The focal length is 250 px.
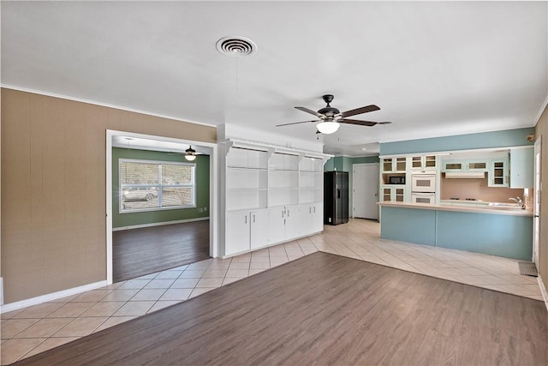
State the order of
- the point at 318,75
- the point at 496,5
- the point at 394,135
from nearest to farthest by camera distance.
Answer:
1. the point at 496,5
2. the point at 318,75
3. the point at 394,135

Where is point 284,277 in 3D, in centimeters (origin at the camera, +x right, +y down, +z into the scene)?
(16, 141, 373)

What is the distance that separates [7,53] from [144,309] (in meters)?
2.70

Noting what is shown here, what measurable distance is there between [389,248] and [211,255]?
3.69m

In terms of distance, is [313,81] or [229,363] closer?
[229,363]

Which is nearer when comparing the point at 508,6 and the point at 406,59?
the point at 508,6

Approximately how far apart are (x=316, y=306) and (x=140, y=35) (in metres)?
3.05

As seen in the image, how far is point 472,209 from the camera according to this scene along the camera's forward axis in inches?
193

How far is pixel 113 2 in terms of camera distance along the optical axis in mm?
1498

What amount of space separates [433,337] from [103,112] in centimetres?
459

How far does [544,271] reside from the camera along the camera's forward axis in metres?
3.24

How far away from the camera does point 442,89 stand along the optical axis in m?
2.85

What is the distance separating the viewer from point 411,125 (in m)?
4.61

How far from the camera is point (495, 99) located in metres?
3.18

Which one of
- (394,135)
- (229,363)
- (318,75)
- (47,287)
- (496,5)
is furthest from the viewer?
(394,135)

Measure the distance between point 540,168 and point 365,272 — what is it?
3050 millimetres

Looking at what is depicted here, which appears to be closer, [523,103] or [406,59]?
[406,59]

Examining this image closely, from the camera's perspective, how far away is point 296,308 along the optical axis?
9.25 ft

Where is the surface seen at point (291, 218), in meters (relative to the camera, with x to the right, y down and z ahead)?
(0.41, 0.82, 5.86)

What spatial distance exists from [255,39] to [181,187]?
753 centimetres

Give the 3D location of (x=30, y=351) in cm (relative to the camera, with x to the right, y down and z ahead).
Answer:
(-205, 141, 211)

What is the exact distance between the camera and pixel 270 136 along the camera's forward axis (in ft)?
17.9

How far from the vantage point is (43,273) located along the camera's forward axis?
298cm
